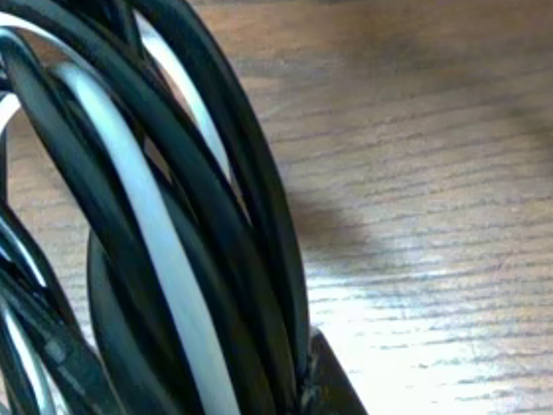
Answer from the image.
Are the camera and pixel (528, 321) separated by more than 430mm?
No
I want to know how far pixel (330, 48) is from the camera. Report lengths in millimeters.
174mm
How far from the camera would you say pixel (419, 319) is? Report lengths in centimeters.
18.2cm
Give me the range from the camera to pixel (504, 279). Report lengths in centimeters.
17.8cm
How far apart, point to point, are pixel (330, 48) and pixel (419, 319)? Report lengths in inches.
3.1in
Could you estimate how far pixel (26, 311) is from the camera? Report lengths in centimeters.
13.2cm
